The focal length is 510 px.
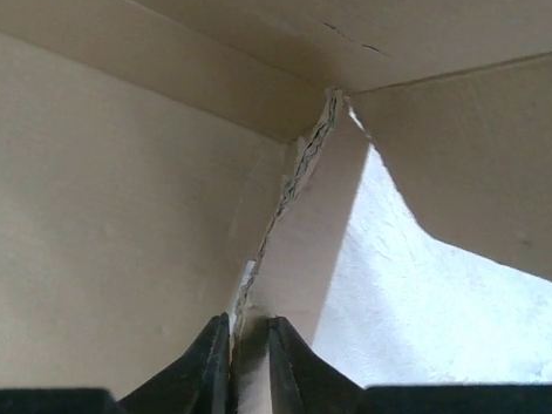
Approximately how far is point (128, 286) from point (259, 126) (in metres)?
0.096

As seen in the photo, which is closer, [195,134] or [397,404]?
[397,404]

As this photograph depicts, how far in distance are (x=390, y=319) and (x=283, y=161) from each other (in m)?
0.106

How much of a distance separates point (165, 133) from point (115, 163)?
0.027 m

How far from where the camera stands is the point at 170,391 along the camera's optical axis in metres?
0.085

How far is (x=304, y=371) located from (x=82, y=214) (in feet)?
0.523

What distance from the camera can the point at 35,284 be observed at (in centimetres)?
21.6

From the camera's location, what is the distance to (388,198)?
0.918 feet

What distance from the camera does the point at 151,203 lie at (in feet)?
0.766

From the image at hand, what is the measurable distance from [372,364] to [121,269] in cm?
14.2

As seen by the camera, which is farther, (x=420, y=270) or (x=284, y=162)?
(x=420, y=270)

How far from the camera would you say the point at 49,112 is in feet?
0.718

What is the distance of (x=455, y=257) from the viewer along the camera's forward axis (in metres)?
0.295

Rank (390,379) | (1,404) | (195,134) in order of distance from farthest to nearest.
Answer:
(390,379), (195,134), (1,404)

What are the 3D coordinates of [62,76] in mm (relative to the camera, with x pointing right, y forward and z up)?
(-94, 220, 57)

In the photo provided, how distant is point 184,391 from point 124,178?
0.527 feet

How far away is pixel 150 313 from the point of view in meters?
0.233

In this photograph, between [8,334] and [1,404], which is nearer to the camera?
[1,404]

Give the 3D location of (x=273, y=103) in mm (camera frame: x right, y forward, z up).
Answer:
(-1, 221, 44)

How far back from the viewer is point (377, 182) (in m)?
0.278

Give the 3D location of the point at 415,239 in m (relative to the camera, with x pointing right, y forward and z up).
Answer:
(0.077, 0.286, -0.018)

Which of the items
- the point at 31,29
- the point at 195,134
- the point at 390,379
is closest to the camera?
the point at 31,29

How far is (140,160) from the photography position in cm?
23.2
